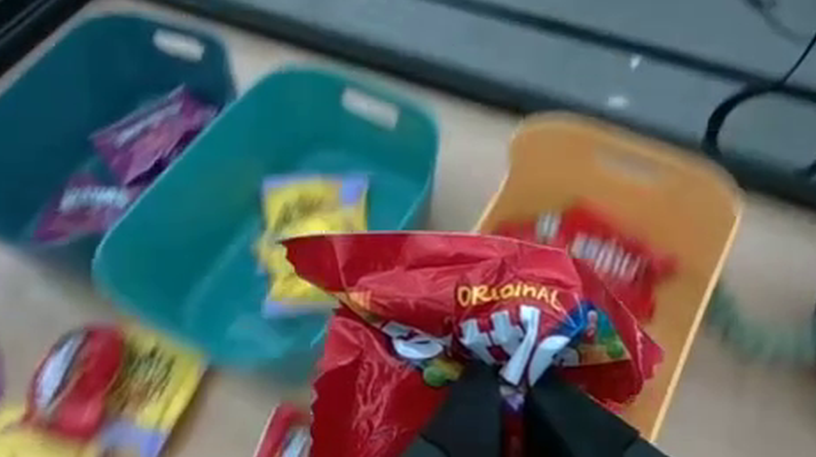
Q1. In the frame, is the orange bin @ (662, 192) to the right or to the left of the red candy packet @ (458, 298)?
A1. Right.

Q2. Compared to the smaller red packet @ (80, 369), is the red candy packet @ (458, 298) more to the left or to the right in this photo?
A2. Right.

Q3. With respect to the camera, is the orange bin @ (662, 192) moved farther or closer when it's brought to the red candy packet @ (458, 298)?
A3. Closer.

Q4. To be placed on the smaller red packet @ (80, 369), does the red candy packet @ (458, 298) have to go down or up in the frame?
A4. Down.

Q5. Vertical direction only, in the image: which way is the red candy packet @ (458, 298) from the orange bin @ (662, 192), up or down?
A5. Down.

